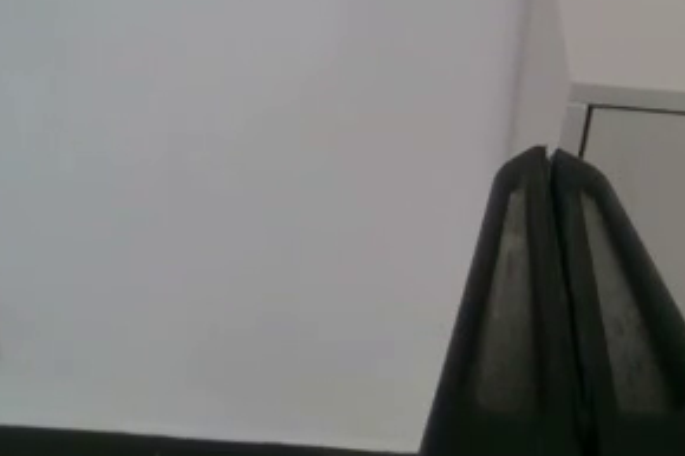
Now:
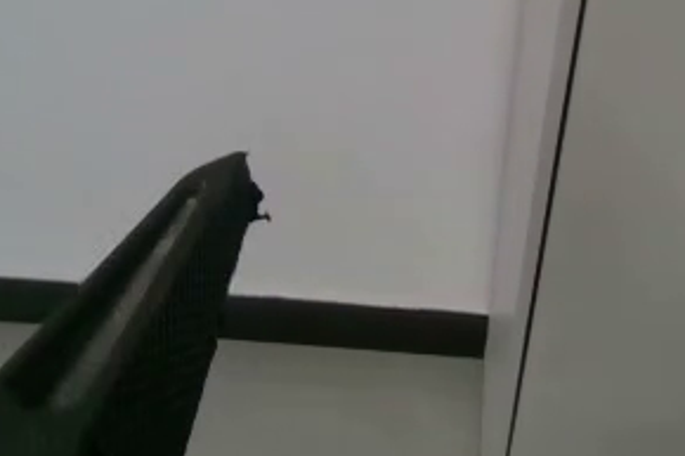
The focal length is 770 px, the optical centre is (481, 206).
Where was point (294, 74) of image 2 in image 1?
[292, 272]
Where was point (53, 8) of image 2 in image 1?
[70, 220]
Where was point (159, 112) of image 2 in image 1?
[168, 299]
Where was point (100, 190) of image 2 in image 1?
[113, 358]
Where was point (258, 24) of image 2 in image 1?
[259, 234]
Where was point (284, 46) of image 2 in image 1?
[283, 250]
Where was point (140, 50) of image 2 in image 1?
[151, 253]
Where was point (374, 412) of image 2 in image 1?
out of view
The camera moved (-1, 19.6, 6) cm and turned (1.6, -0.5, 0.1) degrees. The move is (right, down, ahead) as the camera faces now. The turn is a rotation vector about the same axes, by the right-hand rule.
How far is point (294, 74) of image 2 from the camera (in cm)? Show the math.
In image 1: (292, 272)
Lens distortion: small
Without the rotation = (292, 272) rotated by (-1.6, 0.5, -0.1) degrees = (299, 294)
Disparity in y = 294 − 74 = 220 px
Pixels from centre = 294 − 206 = 88 px
Depth = (focal length × move down − pixels from centre × move ahead) / disparity = (770 × 19.6 − 88 × 6) / 220 = (15092 − 528) / 220 = 14564 / 220 = 66.2 cm
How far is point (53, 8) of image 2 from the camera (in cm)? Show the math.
In image 1: (70, 220)
Lens distortion: small
Without the rotation = (70, 220) rotated by (-1.6, 0.5, -0.1) degrees = (78, 242)
Disparity in y = 242 − 8 = 234 px
Pixels from centre = 242 − 206 = 36 px
Depth = (focal length × move down − pixels from centre × move ahead) / disparity = (770 × 19.6 − 36 × 6) / 234 = (15092 − 216) / 234 = 14876 / 234 = 63.6 cm
